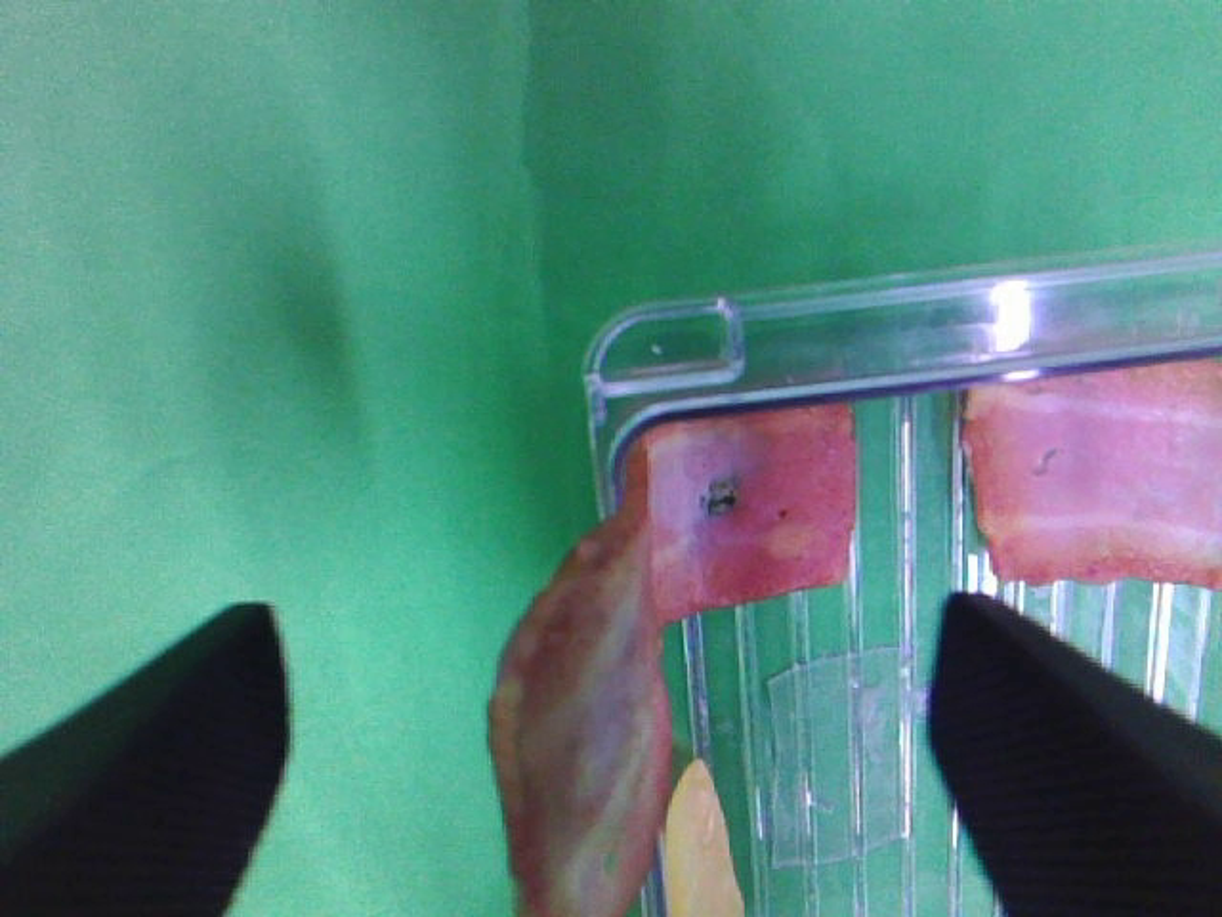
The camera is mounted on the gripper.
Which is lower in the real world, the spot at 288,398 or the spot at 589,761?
the spot at 288,398

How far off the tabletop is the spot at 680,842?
0.6 inches

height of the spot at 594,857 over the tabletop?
3.4 inches

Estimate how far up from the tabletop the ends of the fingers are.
2.6 inches

